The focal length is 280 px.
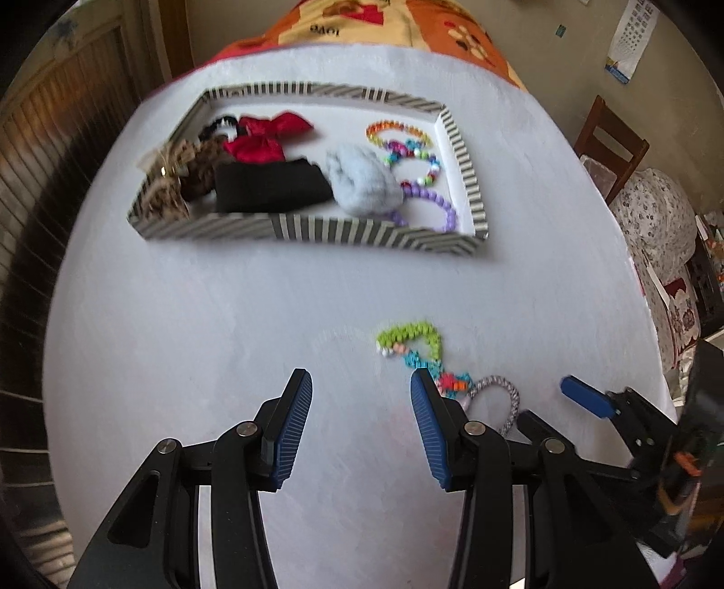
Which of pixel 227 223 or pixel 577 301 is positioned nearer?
pixel 227 223

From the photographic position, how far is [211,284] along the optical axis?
8.10 inches

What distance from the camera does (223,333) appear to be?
194 millimetres

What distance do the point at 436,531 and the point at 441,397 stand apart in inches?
6.44

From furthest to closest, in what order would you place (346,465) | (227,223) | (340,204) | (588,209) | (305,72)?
(588,209)
(305,72)
(340,204)
(227,223)
(346,465)

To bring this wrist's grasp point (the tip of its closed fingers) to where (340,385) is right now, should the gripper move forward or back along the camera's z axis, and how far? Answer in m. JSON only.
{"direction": "forward", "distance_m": 0.064}

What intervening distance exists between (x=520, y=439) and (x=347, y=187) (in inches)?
10.57

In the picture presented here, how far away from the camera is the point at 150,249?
20.6 centimetres

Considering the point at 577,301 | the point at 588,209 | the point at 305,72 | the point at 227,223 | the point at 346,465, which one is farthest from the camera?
the point at 588,209

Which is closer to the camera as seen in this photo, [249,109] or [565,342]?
[565,342]

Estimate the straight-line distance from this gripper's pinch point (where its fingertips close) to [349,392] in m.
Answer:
0.071

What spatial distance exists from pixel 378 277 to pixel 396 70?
0.350 metres

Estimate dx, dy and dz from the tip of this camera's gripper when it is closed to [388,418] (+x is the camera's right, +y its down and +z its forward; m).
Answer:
(0.020, 0.049, 0.061)

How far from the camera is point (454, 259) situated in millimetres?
251

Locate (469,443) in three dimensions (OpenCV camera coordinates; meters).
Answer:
(0.032, 0.041, 0.071)

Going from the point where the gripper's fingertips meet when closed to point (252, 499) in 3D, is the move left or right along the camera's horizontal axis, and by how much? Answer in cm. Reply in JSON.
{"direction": "left", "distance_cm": 2.6}

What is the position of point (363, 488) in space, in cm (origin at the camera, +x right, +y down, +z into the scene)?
(0.1, 13.2, 17.0)

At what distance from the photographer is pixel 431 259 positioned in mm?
246

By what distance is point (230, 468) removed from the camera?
0.192ft

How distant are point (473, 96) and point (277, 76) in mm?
318

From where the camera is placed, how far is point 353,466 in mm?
175

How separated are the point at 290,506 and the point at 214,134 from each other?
39.4 cm

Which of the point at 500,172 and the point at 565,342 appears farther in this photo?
the point at 500,172

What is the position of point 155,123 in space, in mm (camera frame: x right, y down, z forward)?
(-306, -268, 260)

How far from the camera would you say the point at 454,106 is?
0.341 meters

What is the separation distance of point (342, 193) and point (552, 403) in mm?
282
